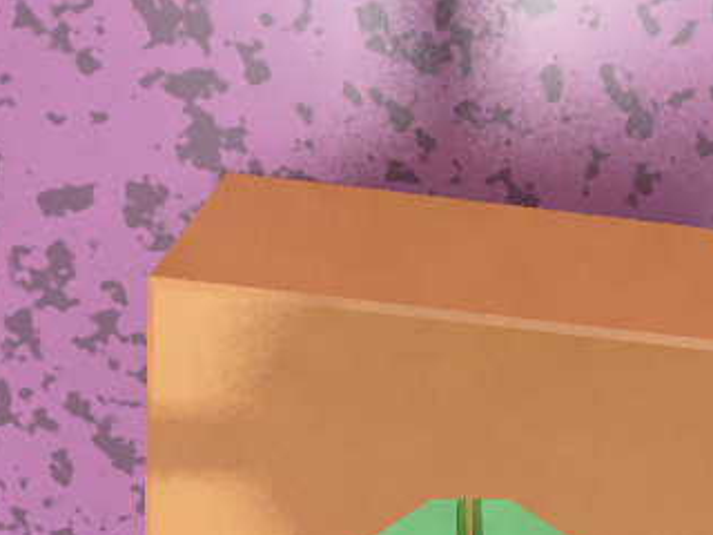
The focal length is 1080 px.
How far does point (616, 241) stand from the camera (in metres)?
0.17

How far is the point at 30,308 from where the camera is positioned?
199mm

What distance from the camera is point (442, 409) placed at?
0.14 m

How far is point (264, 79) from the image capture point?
18.0 centimetres

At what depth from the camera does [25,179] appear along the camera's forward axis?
190mm

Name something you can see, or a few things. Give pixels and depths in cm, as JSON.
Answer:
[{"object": "block", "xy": [446, 384], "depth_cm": 14.1}]
